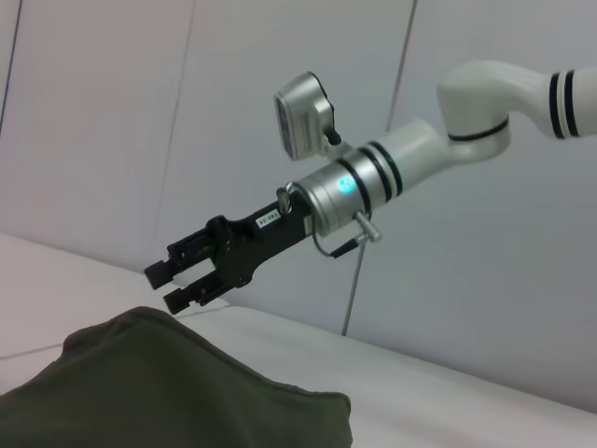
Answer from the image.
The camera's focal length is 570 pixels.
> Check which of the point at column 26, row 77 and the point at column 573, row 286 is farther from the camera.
Farther: the point at column 26, row 77
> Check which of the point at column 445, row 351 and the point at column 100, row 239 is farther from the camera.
Farther: the point at column 100, row 239
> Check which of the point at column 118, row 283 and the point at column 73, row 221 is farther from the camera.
Farther: the point at column 73, row 221
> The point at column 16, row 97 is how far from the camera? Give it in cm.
The camera is 109.5 cm from the point at column 16, row 97.
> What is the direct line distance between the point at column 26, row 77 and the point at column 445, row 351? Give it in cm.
Straight line: 89.8 cm.
